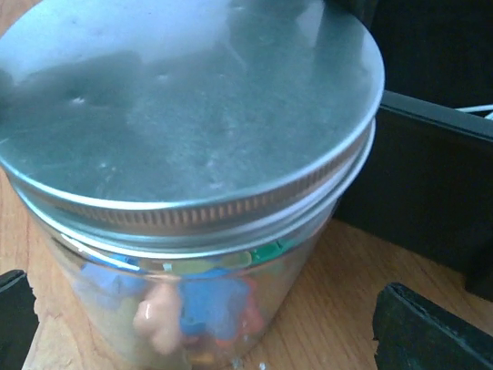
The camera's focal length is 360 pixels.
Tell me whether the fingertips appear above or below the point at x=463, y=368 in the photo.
above
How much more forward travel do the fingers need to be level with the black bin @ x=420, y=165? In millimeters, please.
41 millimeters
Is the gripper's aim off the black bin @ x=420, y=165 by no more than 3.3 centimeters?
no
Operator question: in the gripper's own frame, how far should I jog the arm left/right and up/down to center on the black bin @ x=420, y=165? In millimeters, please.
74 millimeters to the right, 21 millimeters up
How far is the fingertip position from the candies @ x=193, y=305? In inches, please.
0.6 inches
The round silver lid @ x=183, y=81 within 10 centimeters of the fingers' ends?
yes
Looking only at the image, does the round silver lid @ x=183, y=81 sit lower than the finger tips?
no
